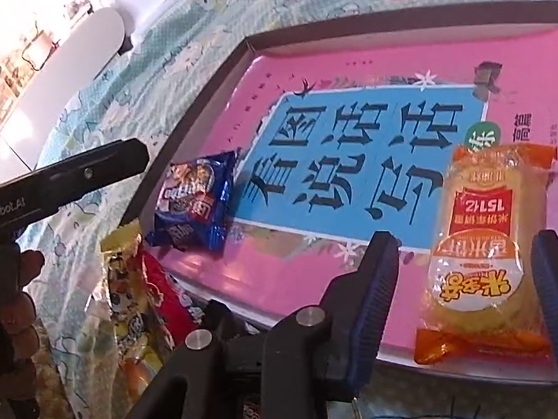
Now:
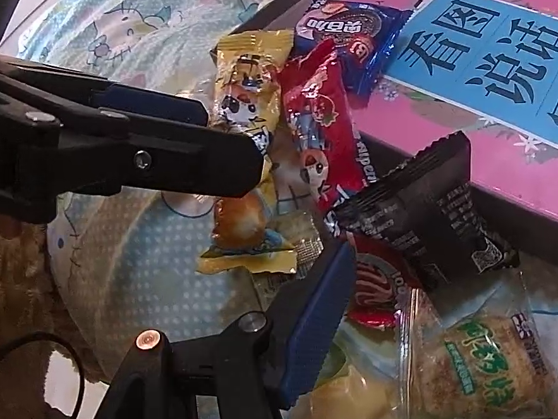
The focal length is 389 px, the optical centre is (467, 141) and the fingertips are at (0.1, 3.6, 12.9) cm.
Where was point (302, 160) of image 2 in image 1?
[161, 332]
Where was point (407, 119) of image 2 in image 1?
[250, 258]
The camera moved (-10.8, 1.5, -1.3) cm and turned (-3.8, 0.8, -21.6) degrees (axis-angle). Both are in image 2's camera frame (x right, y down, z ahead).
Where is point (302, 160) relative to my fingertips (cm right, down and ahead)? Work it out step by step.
In image 1: (161, 332)
Lens distortion: too large to triangulate
Estimated depth ≈ 14.2 cm
Right of the camera ≈ -6.5 cm
Down from the camera ≈ 0.7 cm
Offset = (right, down, depth) - fingertips = (-6.5, 0.7, 14.2) - (0.1, 3.6, 12.9) = (-6.6, -2.9, 1.3) cm
Would the fingertips close on that exact spot? no
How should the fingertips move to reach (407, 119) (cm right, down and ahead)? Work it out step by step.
In image 1: (250, 258)
Lens distortion: too large to triangulate
Estimated depth ≈ 20.4 cm
Right of the camera = (x - centre x) × depth / focal length = (407 - 467) × 20.4 / 389 = -3.1 cm
Down from the camera = (y - centre y) × depth / focal length = (119 - 141) × 20.4 / 389 = -1.2 cm
Offset = (right, down, depth) - fingertips = (-3.1, -1.2, 20.4) - (0.1, 3.6, 12.9) = (-3.2, -4.8, 7.5) cm
Would the fingertips close on that exact spot? no
